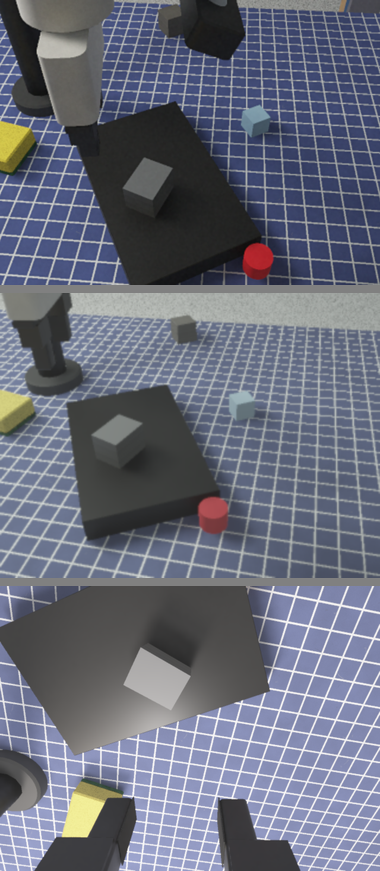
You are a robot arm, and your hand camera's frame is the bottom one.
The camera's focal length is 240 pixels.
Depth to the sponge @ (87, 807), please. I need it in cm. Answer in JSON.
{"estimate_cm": 31.5}
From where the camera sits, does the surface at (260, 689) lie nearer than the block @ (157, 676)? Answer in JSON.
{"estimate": false}
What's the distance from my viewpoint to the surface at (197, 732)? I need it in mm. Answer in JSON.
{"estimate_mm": 300}
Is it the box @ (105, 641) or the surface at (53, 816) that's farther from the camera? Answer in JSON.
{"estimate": "surface at (53, 816)"}
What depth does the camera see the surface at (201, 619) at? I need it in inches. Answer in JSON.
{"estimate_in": 8.6}
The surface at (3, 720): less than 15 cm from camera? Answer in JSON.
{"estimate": false}
